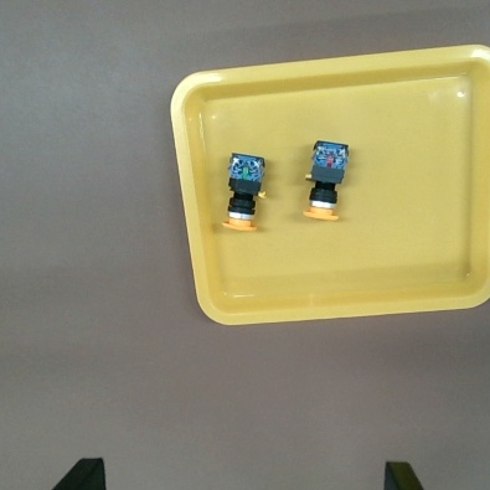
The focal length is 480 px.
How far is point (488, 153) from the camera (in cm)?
48.4
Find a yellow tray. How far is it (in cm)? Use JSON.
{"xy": [412, 245], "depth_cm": 53.7}
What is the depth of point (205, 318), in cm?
57.2
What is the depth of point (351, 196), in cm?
52.4
